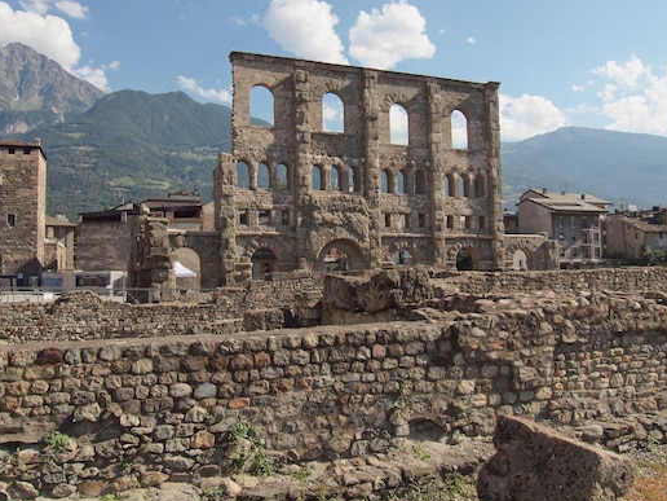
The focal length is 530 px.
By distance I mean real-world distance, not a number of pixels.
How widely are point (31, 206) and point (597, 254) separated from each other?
229 feet

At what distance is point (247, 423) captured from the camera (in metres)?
5.45

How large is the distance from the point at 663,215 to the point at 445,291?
260 feet

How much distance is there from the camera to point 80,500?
190 inches

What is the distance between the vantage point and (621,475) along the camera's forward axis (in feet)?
14.8

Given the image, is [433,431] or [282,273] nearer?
[433,431]

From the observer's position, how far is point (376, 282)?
9.61 m

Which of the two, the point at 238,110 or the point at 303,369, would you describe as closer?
the point at 303,369

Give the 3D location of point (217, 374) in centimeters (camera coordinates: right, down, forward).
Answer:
(-117, 125, 539)

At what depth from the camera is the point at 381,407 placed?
604 cm

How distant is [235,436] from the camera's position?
5369mm

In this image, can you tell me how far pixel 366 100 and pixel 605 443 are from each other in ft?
106

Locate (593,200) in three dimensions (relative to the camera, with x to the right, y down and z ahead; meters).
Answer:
(38.94, -7.61, 80.39)

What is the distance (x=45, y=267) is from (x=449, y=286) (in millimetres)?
53793

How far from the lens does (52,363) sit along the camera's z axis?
16.2 ft

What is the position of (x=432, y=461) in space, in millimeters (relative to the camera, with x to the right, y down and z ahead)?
(1063, 2266, 5848)

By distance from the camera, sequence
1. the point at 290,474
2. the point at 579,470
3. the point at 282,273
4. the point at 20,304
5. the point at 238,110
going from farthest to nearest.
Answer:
the point at 238,110 → the point at 282,273 → the point at 20,304 → the point at 290,474 → the point at 579,470

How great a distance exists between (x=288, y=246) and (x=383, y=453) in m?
29.1

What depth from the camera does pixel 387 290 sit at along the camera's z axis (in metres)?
9.42

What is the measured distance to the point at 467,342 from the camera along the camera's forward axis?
21.1ft

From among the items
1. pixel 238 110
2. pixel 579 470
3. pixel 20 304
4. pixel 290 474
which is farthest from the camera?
pixel 238 110

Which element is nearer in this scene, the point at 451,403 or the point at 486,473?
the point at 486,473

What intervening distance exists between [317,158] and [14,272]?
1360 inches
